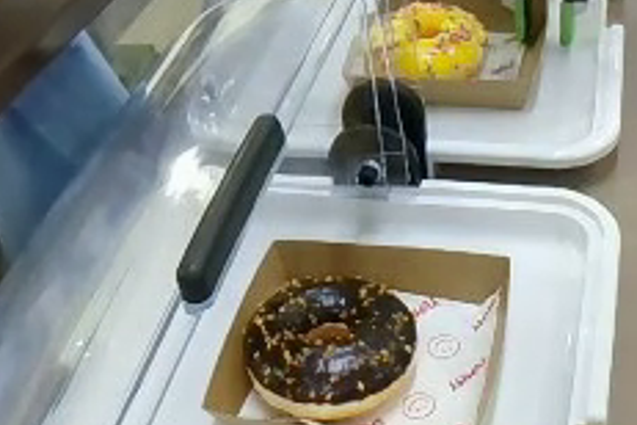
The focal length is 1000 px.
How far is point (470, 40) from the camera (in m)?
0.750
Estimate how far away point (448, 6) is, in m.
0.780
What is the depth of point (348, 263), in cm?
59.1
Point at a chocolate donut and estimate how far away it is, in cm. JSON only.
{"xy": [332, 338], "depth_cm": 54.3}
